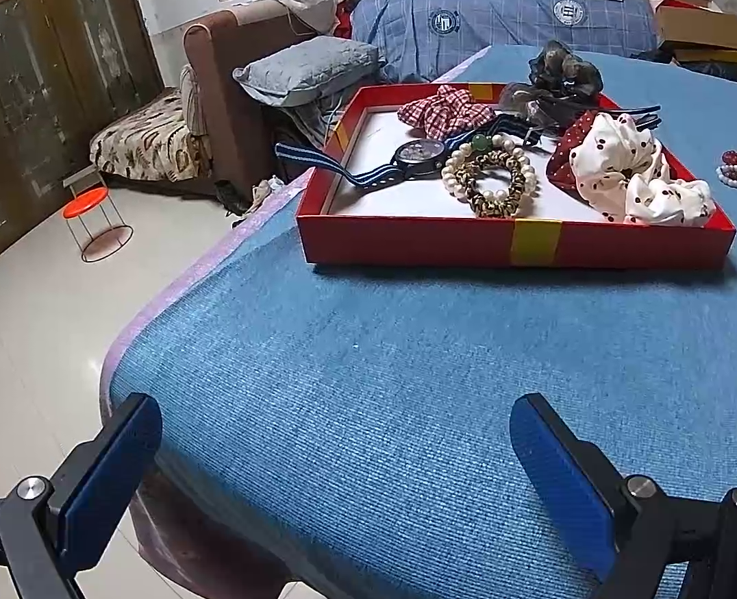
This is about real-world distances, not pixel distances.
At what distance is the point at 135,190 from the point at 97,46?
4.640ft

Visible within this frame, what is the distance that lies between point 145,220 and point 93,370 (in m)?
1.07

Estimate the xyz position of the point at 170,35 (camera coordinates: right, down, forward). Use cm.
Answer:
(-159.9, -216.2, 268.1)

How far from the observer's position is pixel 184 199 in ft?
7.06

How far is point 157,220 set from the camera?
2.03 m

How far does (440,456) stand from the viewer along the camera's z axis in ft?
0.46

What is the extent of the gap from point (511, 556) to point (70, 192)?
11.481 feet

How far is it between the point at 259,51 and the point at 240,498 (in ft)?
6.15

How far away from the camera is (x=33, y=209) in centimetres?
235.3

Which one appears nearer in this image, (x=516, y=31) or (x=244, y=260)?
(x=244, y=260)

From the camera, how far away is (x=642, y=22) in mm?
1116

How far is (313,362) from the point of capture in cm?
17.8

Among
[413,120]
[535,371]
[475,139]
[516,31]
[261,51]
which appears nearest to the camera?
[535,371]

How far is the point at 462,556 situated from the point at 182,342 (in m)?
0.16

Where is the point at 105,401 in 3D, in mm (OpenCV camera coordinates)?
(-145, 59, 197)

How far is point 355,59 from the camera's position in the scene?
64.16 inches

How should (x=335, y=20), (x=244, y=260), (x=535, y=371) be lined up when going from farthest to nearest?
(x=335, y=20) > (x=244, y=260) > (x=535, y=371)

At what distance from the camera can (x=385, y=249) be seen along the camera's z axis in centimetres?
21.5

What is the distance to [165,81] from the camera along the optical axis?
304.8 cm

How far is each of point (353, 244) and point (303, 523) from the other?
0.14 meters

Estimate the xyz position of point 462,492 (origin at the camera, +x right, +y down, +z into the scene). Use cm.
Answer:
(3.2, 6.5, 12.9)

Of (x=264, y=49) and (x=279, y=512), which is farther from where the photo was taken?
(x=264, y=49)
